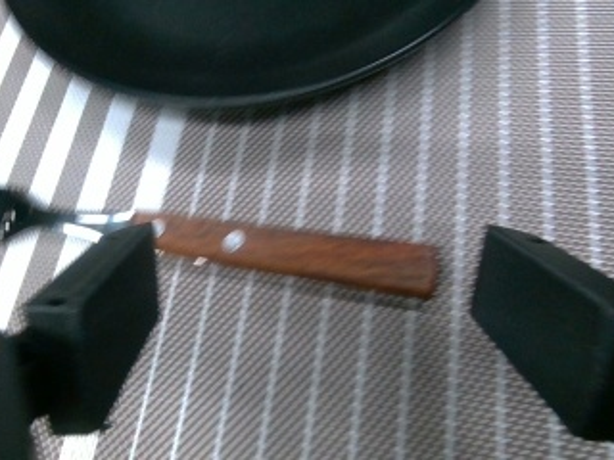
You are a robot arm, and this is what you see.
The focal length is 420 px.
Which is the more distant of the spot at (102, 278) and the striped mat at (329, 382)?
The striped mat at (329, 382)

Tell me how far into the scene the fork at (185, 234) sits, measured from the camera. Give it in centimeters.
13.1 cm

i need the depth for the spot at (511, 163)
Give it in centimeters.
14.0 cm

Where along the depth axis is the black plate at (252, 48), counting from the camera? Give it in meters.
0.152 m

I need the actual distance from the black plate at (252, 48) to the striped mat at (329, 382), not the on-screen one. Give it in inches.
4.7 in

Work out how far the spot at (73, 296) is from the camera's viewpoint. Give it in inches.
2.5 in

